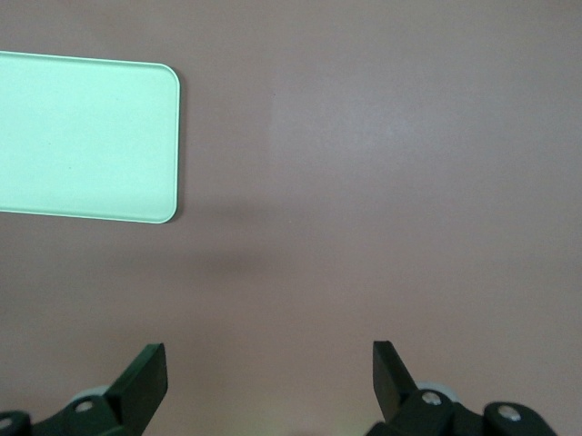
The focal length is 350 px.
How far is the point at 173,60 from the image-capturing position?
57.4cm

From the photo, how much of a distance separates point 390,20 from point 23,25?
59.5cm

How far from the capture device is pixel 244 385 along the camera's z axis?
67.2cm

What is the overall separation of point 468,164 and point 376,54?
0.785 ft

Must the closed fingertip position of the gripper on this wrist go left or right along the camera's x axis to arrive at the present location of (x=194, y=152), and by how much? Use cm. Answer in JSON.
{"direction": "left", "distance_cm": 15.8}

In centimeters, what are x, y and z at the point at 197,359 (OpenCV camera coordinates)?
(-18.1, 26.6, 66.5)

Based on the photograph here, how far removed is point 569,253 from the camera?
2.009ft

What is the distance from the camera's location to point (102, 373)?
2.217ft

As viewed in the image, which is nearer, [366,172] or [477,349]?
[366,172]

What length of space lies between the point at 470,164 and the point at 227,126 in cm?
41.4

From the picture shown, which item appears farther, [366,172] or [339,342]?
[339,342]

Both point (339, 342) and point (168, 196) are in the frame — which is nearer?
point (168, 196)

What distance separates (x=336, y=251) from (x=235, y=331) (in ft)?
0.788

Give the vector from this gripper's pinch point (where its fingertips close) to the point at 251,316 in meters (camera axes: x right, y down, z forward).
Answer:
(-0.066, 0.119, 0.484)

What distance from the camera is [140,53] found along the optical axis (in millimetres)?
573

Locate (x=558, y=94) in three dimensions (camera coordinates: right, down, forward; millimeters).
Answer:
(432, -205, 567)

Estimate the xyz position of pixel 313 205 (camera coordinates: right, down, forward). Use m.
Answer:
(0.035, -0.024, 0.610)

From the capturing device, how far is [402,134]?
0.585 m

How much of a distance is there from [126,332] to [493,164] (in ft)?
2.374

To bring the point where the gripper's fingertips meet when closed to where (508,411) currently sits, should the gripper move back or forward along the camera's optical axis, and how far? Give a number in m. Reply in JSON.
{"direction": "back", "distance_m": 0.070}

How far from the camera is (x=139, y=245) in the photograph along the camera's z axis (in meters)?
0.630

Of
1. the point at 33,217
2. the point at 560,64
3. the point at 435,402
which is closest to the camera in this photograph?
the point at 435,402

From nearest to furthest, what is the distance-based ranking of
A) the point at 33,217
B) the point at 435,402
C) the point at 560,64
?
1. the point at 435,402
2. the point at 560,64
3. the point at 33,217

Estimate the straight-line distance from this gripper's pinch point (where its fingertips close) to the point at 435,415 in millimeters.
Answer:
84

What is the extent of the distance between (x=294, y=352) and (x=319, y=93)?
46.7cm

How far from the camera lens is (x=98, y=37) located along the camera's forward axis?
571 millimetres

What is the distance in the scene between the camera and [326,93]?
0.576 meters
